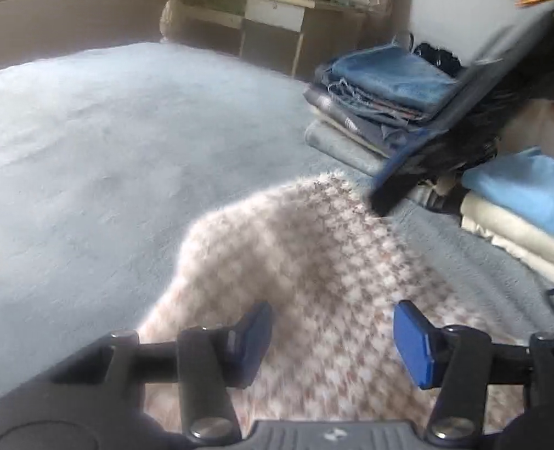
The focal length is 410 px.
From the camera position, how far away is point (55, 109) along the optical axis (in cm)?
65.5

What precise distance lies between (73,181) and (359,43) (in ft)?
5.693

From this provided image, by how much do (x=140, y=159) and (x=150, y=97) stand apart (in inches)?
10.75

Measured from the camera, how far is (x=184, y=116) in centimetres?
69.9

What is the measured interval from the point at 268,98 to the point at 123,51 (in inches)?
20.91

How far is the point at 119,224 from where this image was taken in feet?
1.407

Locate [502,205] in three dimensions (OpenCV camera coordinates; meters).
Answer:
(0.298, -0.025, 0.486)

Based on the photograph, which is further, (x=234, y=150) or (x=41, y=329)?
(x=234, y=150)

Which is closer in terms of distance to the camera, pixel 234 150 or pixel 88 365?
pixel 88 365

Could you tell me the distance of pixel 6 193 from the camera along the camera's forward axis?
1.421 feet

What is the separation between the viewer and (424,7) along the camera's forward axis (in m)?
1.667

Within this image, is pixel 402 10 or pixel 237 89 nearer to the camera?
pixel 237 89

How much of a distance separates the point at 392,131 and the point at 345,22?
145.5 centimetres

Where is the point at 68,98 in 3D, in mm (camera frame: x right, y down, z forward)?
(-419, -242, 709)

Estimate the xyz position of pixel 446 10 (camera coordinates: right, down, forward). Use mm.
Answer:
(773, -1017, 1615)

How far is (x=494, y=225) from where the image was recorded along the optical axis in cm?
49.9

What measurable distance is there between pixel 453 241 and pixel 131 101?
2.030ft

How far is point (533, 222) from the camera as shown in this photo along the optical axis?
1.502 feet

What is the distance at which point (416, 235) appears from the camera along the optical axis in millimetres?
496

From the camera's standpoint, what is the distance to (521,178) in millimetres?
512

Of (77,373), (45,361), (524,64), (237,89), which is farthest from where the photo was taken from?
(237,89)

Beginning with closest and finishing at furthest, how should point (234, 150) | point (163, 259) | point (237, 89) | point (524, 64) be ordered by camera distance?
point (524, 64), point (163, 259), point (234, 150), point (237, 89)

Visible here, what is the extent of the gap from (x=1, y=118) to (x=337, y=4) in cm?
144.8
